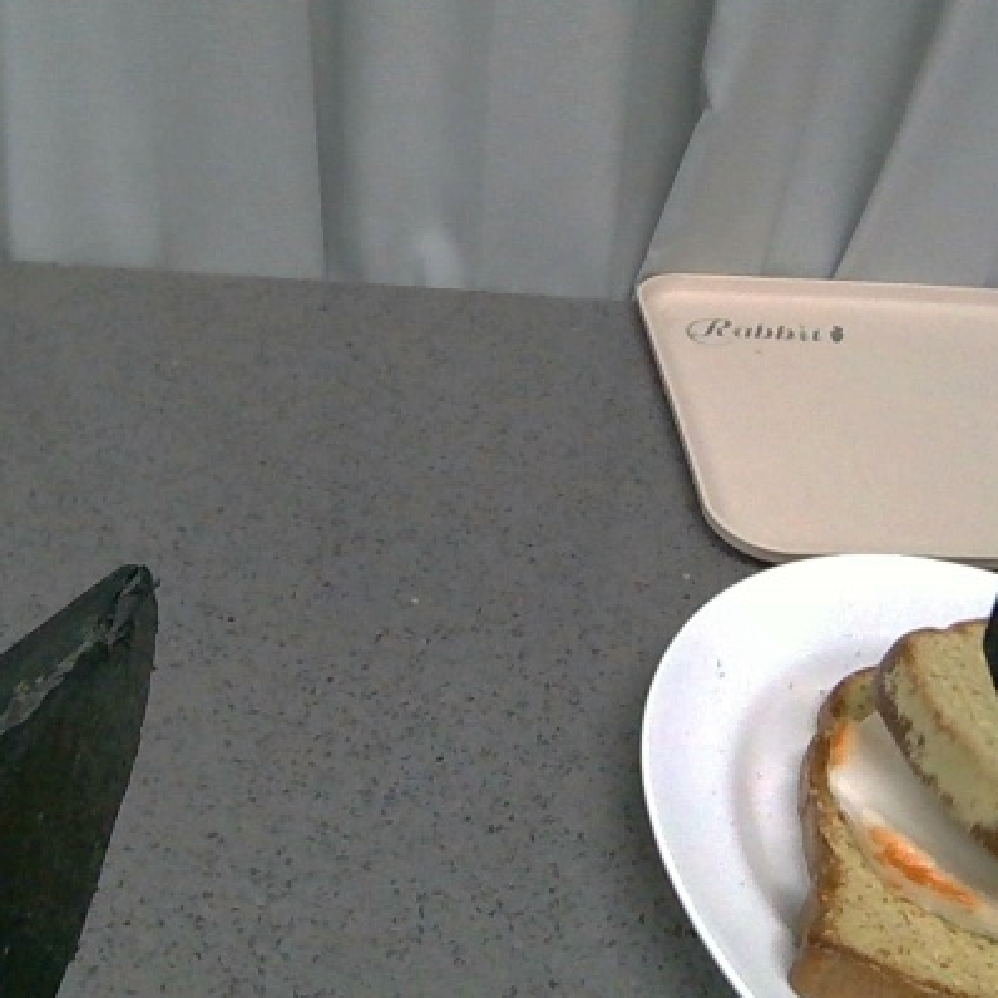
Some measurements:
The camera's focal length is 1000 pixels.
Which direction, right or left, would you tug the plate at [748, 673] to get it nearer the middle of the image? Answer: left
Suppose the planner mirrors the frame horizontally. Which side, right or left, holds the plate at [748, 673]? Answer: left
